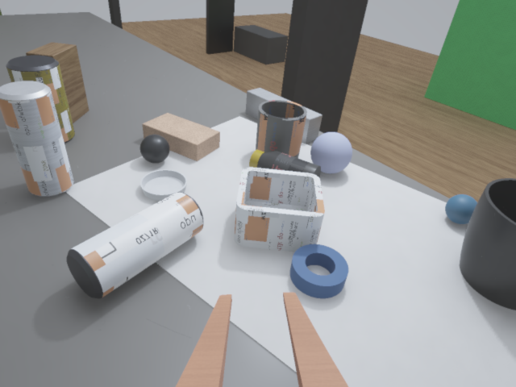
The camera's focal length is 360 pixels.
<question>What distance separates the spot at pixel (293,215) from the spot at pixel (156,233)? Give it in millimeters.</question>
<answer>143</answer>
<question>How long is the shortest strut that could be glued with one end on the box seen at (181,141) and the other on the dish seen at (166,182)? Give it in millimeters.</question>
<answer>54</answer>
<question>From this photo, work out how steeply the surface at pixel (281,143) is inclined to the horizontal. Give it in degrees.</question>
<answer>89</answer>
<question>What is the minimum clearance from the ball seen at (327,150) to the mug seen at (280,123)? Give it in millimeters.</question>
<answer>18</answer>
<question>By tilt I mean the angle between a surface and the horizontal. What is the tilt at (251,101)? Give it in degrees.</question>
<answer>90</answer>
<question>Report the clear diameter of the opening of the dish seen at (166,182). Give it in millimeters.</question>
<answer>58</answer>
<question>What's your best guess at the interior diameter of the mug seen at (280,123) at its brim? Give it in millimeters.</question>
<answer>66</answer>
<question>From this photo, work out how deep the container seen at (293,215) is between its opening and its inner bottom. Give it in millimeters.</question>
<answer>47</answer>
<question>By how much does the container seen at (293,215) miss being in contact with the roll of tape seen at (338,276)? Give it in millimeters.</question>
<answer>5</answer>
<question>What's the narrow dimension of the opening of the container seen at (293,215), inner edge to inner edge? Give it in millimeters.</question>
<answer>72</answer>
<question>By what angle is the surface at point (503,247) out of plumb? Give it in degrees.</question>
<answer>3</answer>
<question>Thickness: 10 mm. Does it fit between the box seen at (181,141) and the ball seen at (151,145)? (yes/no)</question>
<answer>yes</answer>
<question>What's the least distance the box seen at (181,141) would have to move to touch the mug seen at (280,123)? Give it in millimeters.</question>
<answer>60</answer>
